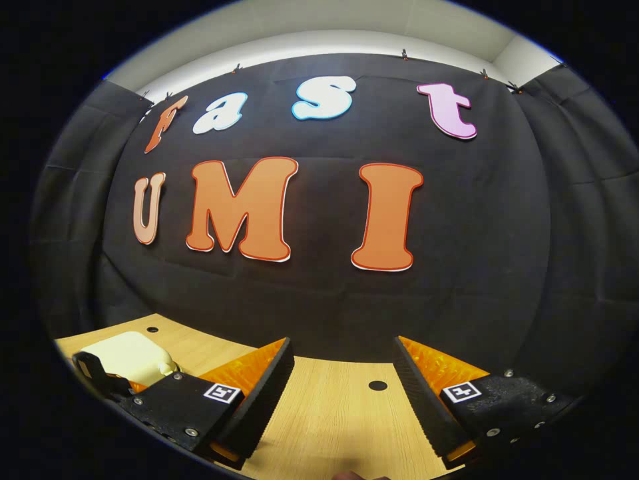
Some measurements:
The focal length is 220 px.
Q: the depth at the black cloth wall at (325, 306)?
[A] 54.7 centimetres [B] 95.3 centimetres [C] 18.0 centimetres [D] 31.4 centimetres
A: [A] 54.7 centimetres
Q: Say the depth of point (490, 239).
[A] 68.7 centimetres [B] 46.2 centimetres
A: [B] 46.2 centimetres
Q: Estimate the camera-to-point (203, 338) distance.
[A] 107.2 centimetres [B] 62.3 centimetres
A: [B] 62.3 centimetres
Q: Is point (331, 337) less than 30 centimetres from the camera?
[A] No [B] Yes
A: [A] No
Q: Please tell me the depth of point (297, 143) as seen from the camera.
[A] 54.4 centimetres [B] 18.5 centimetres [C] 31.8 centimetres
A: [A] 54.4 centimetres
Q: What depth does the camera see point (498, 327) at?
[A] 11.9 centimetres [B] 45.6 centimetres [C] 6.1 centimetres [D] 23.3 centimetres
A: [B] 45.6 centimetres
